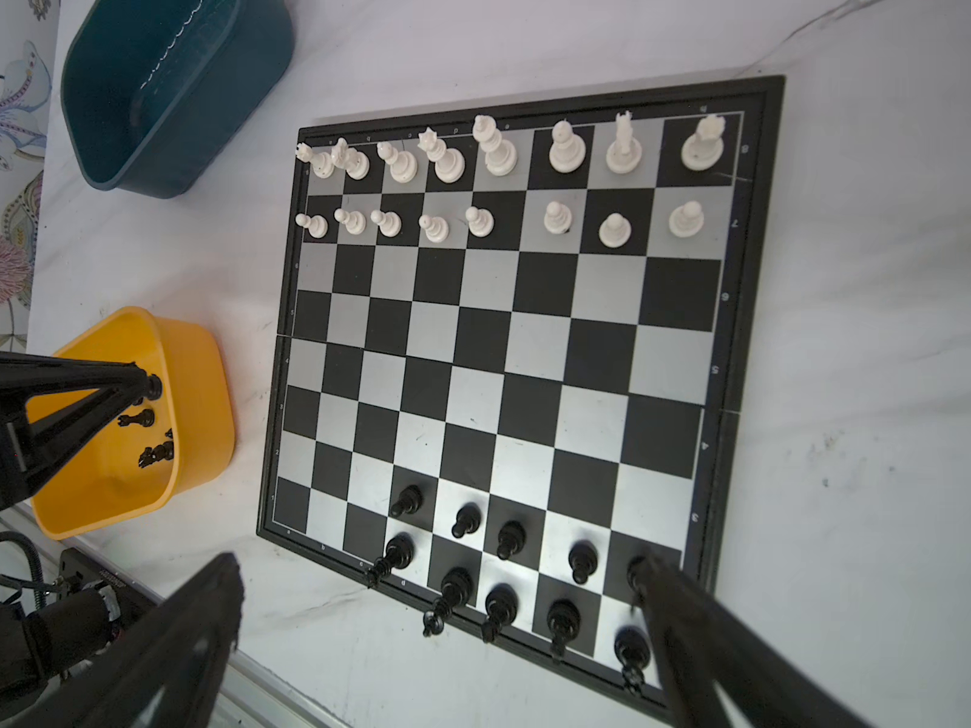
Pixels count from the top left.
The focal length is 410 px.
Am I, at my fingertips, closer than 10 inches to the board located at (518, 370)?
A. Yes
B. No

A. Yes

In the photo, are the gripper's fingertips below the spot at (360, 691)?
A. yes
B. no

B. no

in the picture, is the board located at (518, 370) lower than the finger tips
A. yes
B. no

B. no

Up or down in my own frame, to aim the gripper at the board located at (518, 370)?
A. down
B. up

A. down

